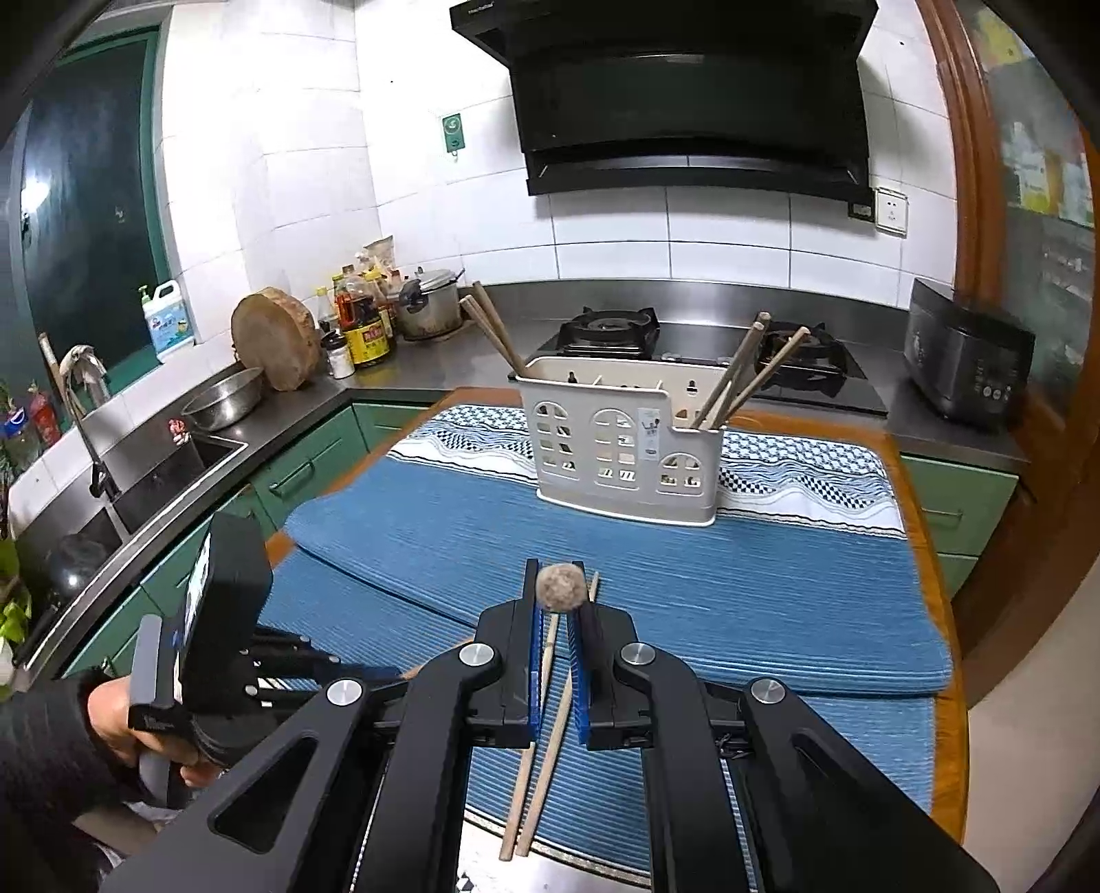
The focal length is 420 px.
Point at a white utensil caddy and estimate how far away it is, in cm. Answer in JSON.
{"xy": [617, 448], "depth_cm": 37.9}
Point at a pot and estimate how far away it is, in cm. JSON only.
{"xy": [430, 311], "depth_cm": 114.1}
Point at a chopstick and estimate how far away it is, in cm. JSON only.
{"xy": [765, 373], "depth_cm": 28.1}
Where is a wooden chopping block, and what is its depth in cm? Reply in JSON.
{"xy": [273, 327], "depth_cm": 90.6}
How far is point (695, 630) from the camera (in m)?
0.296
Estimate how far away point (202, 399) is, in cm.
93.1
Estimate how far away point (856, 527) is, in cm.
34.8
